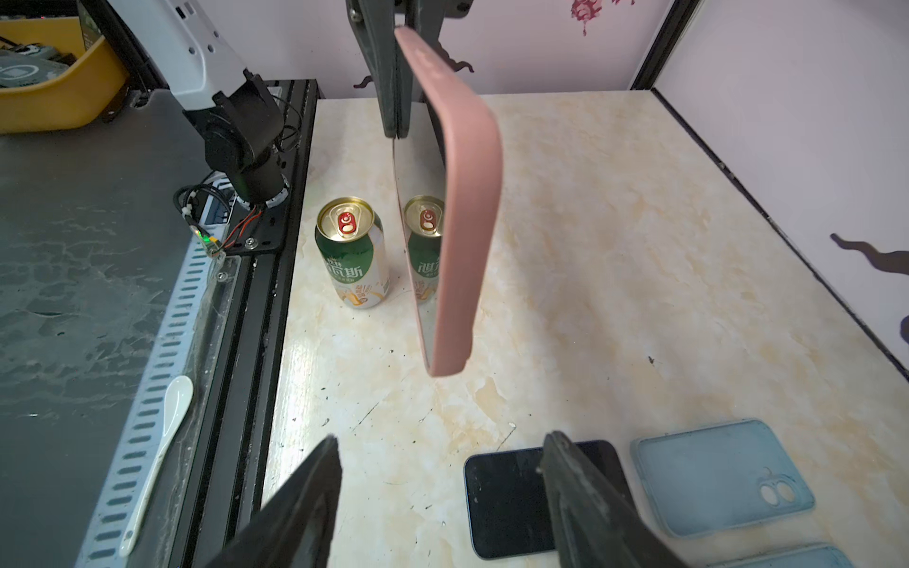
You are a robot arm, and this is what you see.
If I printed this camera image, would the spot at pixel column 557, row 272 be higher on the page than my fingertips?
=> yes
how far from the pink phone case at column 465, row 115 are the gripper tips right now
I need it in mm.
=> ~86 mm
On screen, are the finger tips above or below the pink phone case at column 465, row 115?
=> below
